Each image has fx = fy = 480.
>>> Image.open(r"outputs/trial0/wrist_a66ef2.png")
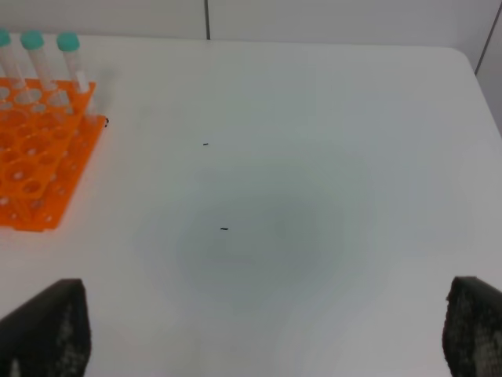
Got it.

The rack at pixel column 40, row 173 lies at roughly 43.9 cm from the camera.
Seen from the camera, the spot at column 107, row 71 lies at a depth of 62.4 cm.
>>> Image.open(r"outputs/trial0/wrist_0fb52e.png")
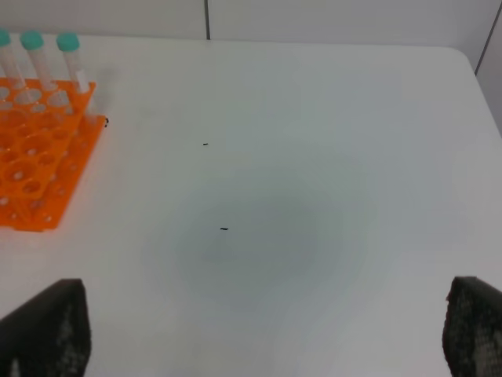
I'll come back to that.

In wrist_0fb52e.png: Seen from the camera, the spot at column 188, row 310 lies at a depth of 40.6 cm.
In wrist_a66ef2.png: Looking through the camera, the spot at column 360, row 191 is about 49.9 cm away.
